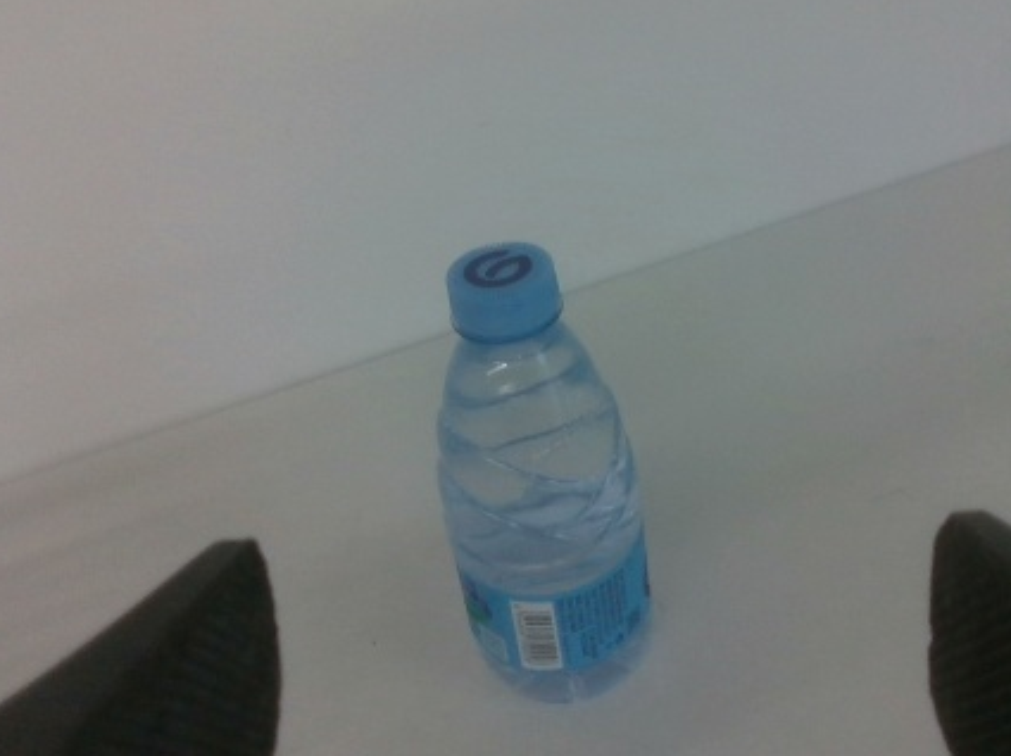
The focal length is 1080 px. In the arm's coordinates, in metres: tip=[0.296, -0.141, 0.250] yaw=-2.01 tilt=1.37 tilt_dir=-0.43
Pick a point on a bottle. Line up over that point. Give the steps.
Bottle: at (543, 495)
Spot straight below the gripper: below the image
Offset right in the image ≈ -0.022 m
Offset up in the image ≈ 0.158 m
Image right, in the arm's axes = (cos(yaw), sin(yaw)) = (cos(-2.01), sin(-2.01)) = (-0.425, -0.905)
Image up, in the arm's axes = (-sin(yaw), cos(yaw)) = (0.905, -0.425)
Move = offset right × image right + offset up × image up = -0.022 × (-0.425, -0.905) + 0.158 × (0.905, -0.425) = (0.152, -0.047) m
Goal = tip + move = (0.296, -0.141) + (0.152, -0.047) = (0.448, -0.188) m
Length of the move = √(0.152² + (-0.047)²) = 0.159 m
Already lined up (within 0.02 m)? 0.159 ≥ 0.02, so no
